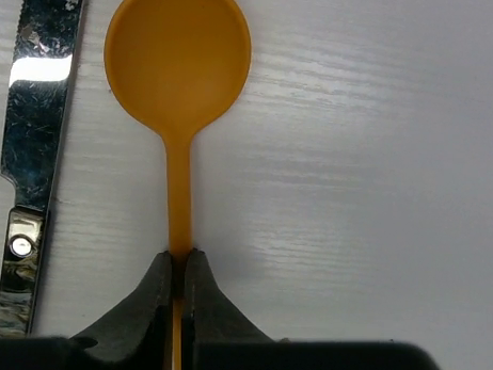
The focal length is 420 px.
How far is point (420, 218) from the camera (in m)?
0.15
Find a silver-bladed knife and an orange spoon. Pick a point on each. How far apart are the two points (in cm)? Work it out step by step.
Silver-bladed knife: at (41, 80), depth: about 13.2 cm
Orange spoon: at (178, 39), depth: about 12.7 cm
Offset across the image: about 4.5 cm
Depth offset = 13.2 - 12.7 = 0.5 cm
Straight-line distance = sqrt(offset across the image^2 + depth offset^2) = sqrt(4.5^2 + 0.5^2) = 4.5 cm
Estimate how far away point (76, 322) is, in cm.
16.2
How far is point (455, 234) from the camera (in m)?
0.15
